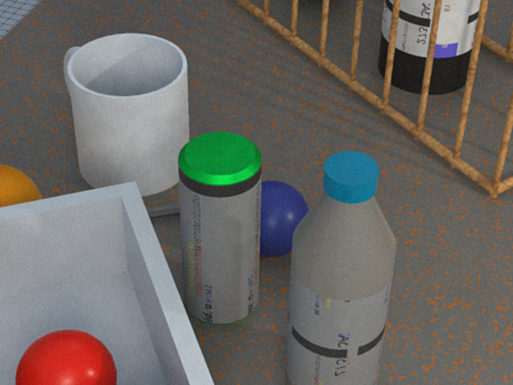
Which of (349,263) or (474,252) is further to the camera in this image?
(474,252)

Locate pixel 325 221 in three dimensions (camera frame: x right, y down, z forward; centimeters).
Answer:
(3.8, 1.6, 56.7)

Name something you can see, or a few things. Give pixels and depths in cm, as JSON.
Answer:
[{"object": "bottle", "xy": [340, 279], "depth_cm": 57.1}, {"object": "can", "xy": [220, 226], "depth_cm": 64.6}]

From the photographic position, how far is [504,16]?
104.1 cm

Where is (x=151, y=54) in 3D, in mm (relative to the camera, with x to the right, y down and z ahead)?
(-85, -112, 828)

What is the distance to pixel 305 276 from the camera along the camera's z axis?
1.914 ft

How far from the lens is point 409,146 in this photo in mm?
871

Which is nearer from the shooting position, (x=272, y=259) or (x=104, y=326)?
(x=104, y=326)

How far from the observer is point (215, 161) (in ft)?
2.08

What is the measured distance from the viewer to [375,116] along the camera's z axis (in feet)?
2.96

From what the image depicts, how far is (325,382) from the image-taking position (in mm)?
629

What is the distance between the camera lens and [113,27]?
1011 mm

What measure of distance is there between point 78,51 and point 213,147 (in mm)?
208

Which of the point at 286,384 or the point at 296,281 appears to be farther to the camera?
the point at 286,384

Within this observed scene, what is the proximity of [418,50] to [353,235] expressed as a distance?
382 mm

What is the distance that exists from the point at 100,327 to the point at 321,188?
8.82 inches

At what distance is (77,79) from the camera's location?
807mm

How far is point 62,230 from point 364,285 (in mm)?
233
